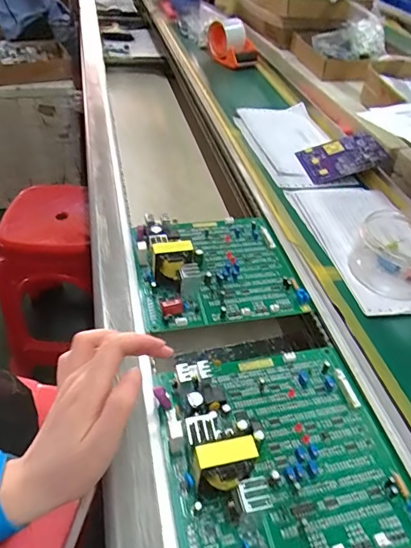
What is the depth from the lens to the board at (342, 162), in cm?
68.6
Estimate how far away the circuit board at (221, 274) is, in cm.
49.6
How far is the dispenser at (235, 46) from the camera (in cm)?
103.9
